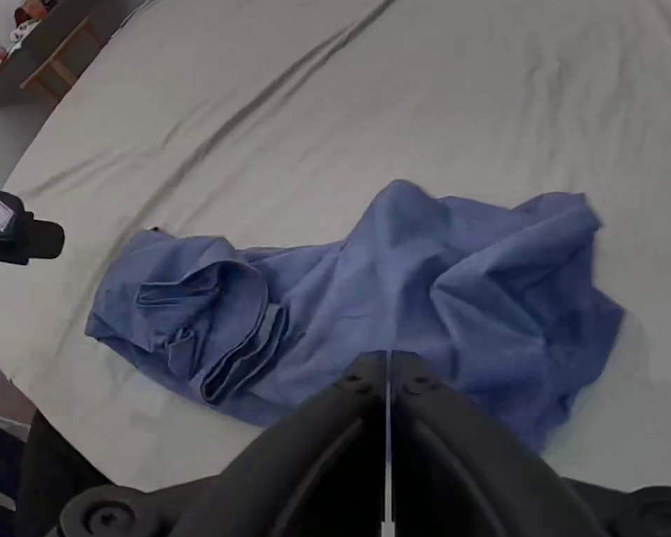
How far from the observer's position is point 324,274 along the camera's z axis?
258mm

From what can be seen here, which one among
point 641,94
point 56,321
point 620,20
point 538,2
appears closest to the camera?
point 641,94

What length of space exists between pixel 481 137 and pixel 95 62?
131.7 cm

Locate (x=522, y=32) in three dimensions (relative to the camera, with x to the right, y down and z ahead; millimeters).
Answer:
(188, -236, 325)

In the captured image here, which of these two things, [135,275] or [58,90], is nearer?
[135,275]

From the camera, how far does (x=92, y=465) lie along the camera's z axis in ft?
1.07

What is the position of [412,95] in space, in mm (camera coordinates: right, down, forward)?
(72, -164, 350)

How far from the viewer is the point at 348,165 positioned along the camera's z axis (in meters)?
0.35

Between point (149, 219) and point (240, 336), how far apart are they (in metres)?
0.25

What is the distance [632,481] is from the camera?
159 mm

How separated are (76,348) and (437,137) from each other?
458 millimetres

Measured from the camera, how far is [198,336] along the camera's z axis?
1.015 ft

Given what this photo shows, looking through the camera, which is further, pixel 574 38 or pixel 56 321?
pixel 56 321

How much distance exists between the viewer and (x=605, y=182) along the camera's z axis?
23.2 centimetres

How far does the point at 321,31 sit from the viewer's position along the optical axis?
0.48 metres

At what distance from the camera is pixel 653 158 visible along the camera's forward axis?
0.717ft

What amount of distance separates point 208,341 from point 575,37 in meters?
0.43

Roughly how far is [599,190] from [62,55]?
5.925 ft

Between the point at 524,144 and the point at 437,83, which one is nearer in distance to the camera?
the point at 524,144

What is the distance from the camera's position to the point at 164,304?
334mm

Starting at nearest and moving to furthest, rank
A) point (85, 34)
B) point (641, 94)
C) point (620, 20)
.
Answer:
point (641, 94) < point (620, 20) < point (85, 34)

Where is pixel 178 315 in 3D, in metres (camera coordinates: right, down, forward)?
(-0.131, 0.043, 0.322)

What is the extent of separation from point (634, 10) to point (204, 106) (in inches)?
21.95
